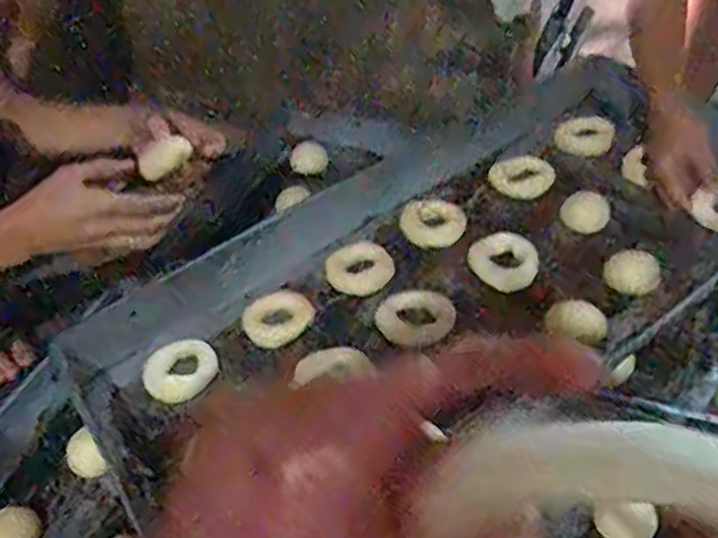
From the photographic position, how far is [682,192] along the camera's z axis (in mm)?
927

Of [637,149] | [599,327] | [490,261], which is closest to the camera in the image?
[599,327]

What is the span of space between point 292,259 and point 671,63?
21.87 inches

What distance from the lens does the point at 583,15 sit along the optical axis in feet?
5.932

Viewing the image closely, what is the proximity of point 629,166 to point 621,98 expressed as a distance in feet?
0.301

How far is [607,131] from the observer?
986mm

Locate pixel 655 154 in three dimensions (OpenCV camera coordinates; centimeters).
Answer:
(38.2, -14.7, 96.1)

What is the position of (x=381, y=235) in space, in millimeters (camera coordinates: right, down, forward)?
(28, -42, 926)

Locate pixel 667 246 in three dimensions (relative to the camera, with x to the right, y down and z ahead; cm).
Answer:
(38.1, -2.7, 91.9)

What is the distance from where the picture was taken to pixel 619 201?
0.971 m

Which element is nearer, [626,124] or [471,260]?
[471,260]

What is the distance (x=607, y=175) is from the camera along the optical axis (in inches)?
38.62

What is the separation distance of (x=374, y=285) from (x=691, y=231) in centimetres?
39.6

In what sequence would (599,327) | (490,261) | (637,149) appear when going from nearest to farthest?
(599,327)
(490,261)
(637,149)

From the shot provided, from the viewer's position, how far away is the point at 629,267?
822 mm

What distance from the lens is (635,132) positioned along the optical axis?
97.5 cm

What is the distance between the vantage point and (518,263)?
876 millimetres

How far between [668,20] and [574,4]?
84.2 centimetres

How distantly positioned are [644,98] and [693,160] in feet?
0.358

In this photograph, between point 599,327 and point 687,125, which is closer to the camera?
point 599,327

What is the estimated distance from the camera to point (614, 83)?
0.984 m

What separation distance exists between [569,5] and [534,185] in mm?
980
